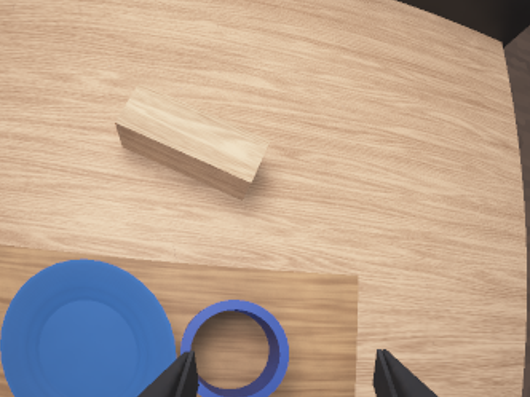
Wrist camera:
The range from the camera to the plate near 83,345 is 351 millimeters.
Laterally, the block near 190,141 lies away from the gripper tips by 83 millimeters left.
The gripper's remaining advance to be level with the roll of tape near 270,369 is 183 millimeters.
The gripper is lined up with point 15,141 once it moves 284 millimeters left and 63 millimeters up.
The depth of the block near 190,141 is 364 millimeters.
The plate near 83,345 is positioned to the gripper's left.
